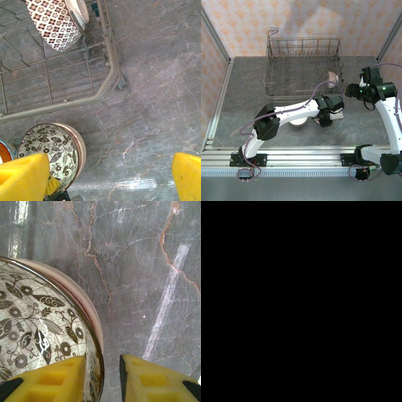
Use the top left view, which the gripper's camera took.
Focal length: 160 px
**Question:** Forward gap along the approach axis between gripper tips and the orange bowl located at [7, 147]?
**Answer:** The remaining forward travel before the fingers are even with the orange bowl located at [7, 147] is 17.7 centimetres.

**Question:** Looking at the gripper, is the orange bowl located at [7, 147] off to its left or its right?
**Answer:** Measured against the claw, the orange bowl located at [7, 147] lies left.

